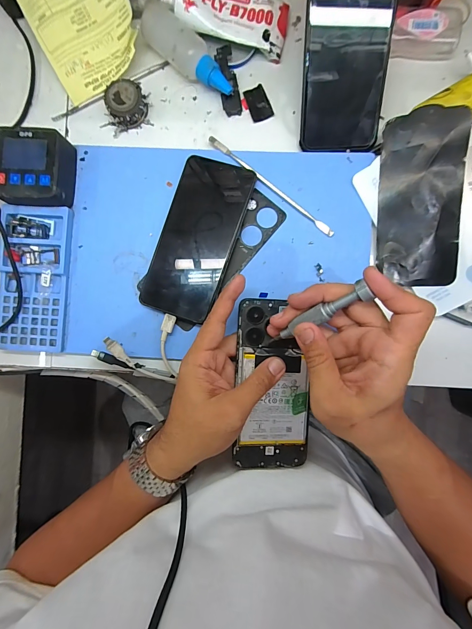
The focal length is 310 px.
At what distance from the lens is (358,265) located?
0.31m

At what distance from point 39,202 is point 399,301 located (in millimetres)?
337

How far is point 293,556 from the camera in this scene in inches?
8.91

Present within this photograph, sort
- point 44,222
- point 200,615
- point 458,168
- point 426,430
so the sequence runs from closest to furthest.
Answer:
1. point 200,615
2. point 458,168
3. point 44,222
4. point 426,430

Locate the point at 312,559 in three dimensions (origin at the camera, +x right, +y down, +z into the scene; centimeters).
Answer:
(5.8, 18.4, 23.0)

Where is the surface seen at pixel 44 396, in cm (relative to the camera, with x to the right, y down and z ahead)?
(-66.6, 28.5, 106.8)

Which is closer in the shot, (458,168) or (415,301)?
(415,301)

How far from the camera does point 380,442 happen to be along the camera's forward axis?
0.24 metres

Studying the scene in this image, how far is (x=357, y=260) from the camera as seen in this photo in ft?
1.03

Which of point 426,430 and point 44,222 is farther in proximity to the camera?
point 426,430

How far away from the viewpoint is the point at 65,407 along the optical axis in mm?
1086

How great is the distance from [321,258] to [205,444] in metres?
0.21

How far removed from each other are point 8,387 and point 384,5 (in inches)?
23.31

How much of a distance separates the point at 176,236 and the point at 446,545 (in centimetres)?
38.4

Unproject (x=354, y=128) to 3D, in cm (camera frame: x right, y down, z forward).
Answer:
(12.1, -19.0, 31.3)

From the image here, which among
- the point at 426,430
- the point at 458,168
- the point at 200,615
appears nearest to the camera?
the point at 200,615

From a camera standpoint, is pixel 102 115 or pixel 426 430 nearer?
pixel 102 115

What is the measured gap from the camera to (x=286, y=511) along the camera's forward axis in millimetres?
271

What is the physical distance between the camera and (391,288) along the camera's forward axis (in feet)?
0.71

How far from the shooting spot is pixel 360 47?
283 mm

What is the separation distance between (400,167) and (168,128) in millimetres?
246

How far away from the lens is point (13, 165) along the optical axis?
29.9 centimetres

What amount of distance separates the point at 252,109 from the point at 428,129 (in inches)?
6.92
